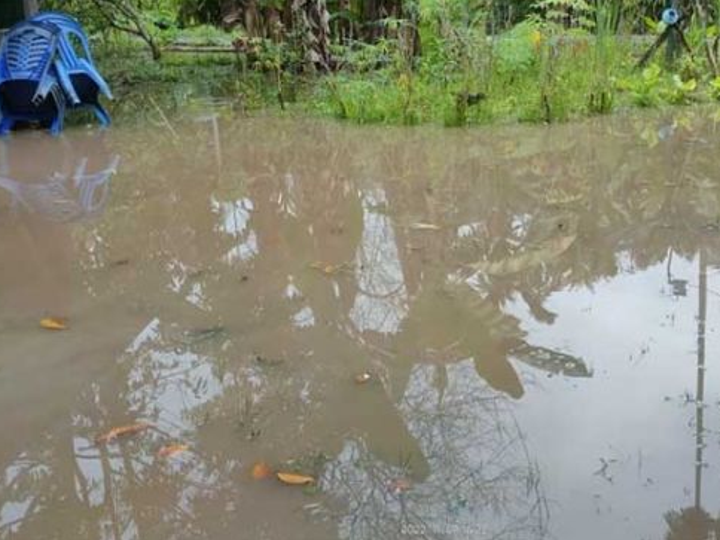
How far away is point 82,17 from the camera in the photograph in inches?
507

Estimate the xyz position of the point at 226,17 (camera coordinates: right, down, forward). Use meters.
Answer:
(-1.97, -3.75, 13.13)

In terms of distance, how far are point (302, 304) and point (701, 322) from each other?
1567 mm

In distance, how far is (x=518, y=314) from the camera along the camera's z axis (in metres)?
3.61

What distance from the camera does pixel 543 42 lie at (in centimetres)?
901

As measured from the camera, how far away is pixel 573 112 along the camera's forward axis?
828 cm

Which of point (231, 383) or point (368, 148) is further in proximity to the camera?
point (368, 148)

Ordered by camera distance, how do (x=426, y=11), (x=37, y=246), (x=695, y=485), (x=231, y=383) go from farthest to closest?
(x=426, y=11) → (x=37, y=246) → (x=231, y=383) → (x=695, y=485)

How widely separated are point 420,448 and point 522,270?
5.58 feet

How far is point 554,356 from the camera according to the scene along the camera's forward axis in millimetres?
3194

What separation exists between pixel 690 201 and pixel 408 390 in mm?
2937

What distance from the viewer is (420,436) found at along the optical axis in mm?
2677

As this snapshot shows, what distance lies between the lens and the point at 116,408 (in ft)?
9.32

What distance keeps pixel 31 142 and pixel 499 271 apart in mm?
5462

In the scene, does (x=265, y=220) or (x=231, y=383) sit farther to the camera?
(x=265, y=220)

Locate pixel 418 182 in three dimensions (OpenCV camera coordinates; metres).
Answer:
(0.39, -0.58, 5.91)

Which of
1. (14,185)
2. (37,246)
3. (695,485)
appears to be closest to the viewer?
(695,485)

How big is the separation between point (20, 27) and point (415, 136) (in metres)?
3.97

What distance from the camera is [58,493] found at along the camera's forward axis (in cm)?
239

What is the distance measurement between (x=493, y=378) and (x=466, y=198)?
8.13 feet

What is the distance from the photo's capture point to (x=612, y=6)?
31.6 ft

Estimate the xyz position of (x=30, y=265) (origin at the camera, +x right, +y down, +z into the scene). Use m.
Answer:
(-1.61, -0.02, 4.26)
